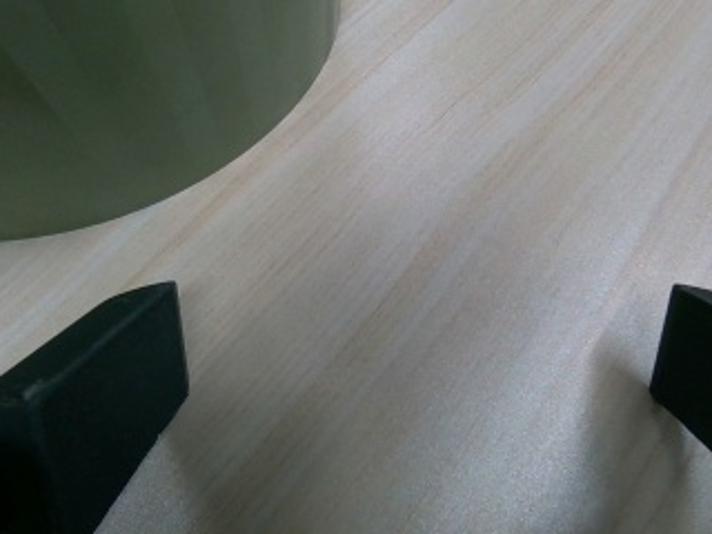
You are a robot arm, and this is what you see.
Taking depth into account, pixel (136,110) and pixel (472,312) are 8.0 centimeters apart.
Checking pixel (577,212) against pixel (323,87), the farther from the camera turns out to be pixel (323,87).
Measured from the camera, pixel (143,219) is 11.8 centimeters away.
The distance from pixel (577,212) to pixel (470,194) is 2.6 centimeters.
